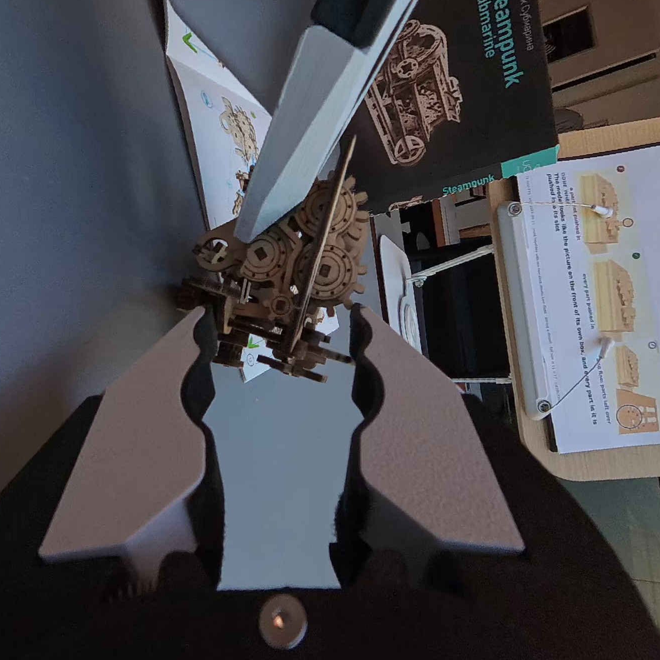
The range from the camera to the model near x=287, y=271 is 0.14 metres.
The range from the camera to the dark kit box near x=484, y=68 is 0.35 metres.
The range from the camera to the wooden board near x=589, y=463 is 0.41 metres.
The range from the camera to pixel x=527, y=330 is 0.40 metres.
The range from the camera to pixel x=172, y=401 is 0.09 metres.
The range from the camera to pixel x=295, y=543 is 0.22 metres.
